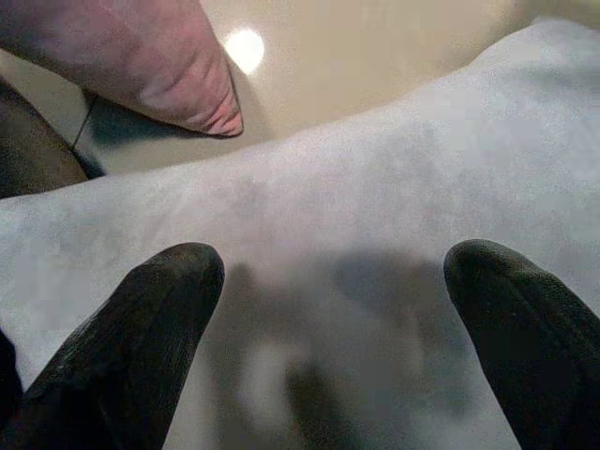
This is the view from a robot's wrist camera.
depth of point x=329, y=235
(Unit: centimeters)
15.2 centimeters.
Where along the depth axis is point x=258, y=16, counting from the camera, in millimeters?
Maybe 387 millimeters.
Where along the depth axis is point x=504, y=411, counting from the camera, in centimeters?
About 8.3 centimeters from the camera.
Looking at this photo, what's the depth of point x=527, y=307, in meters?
That's 0.069 meters.
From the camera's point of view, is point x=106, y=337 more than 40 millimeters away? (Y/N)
Y
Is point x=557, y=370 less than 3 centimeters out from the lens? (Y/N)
N
